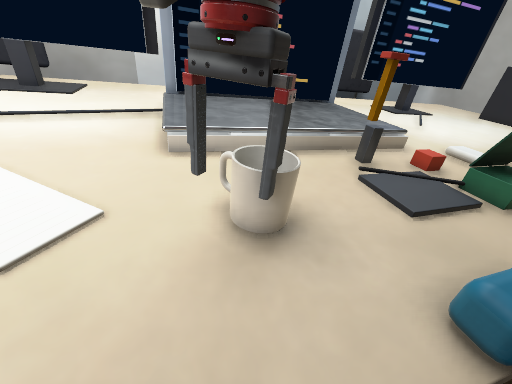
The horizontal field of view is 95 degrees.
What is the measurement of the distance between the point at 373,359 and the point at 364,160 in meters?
0.481

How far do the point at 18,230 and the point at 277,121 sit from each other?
0.315m

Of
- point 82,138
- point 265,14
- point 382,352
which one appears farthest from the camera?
point 82,138

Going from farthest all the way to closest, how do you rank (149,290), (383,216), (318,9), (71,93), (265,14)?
(71,93), (318,9), (383,216), (149,290), (265,14)

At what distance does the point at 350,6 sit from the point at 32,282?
113.4cm

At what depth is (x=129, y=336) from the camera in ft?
0.633

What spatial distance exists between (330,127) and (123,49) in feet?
2.910

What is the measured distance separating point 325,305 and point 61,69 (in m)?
2.719

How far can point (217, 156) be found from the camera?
534mm

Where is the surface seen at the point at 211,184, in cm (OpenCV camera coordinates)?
(-8.0, -1.3, 42.2)

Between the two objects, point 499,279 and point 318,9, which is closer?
point 499,279

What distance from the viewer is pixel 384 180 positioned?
1.602 feet

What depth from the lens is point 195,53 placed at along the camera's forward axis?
0.204m

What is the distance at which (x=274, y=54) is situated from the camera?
180mm

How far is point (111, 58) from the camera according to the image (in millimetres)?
2064

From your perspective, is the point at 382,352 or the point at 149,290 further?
the point at 149,290

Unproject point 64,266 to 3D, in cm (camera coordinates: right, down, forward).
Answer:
(-19.8, 7.7, 24.3)

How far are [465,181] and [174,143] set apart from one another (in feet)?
2.097

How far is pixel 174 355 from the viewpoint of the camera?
0.185 m

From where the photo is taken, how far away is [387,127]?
28.89 inches

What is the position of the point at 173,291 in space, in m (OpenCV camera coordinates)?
(-0.081, 0.098, 0.232)

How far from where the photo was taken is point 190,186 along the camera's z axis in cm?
40.8

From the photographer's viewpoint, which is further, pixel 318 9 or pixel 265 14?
pixel 318 9
